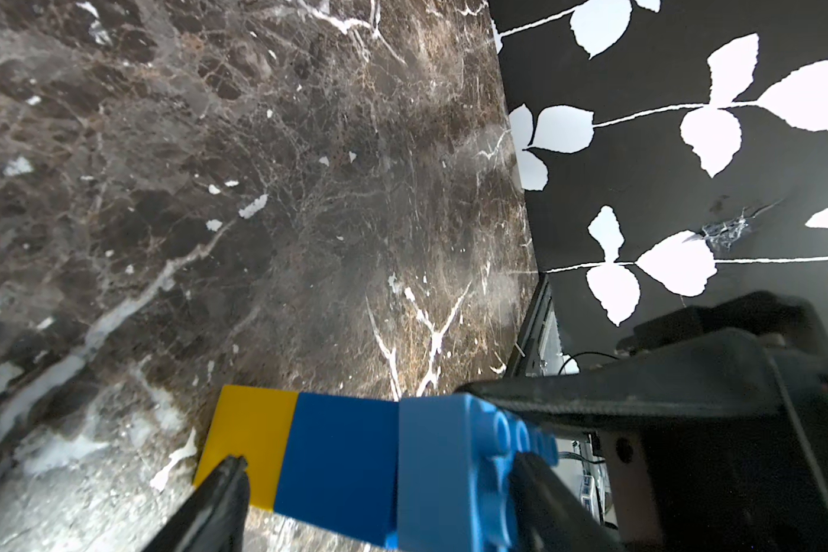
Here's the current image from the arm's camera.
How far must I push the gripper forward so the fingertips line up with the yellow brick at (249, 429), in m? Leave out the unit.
0.027
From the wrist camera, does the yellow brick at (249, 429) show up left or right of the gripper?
left
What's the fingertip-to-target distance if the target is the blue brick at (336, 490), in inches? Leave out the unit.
0.6
